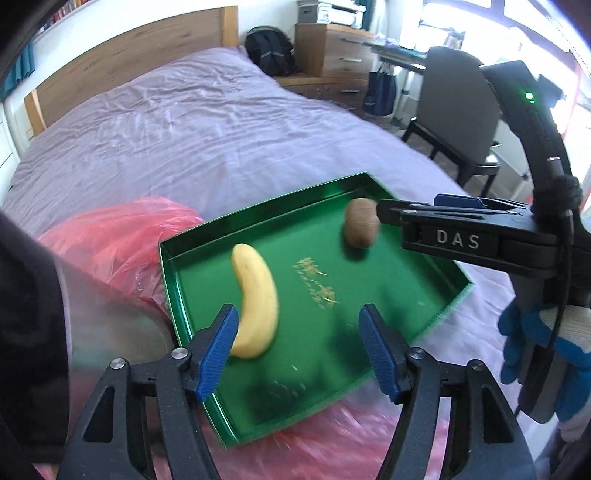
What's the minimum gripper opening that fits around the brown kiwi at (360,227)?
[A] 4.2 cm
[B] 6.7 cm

[A] 4.2 cm

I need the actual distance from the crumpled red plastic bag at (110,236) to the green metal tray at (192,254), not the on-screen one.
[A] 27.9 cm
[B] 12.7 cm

[B] 12.7 cm

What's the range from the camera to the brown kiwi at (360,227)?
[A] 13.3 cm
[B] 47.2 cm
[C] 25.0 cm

[C] 25.0 cm

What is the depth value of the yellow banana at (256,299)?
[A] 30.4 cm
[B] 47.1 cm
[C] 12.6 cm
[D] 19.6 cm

[D] 19.6 cm

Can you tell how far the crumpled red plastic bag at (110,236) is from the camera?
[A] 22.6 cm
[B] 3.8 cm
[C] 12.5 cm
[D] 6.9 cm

[A] 22.6 cm

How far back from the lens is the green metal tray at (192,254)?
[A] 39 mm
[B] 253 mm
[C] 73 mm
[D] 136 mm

[B] 253 mm

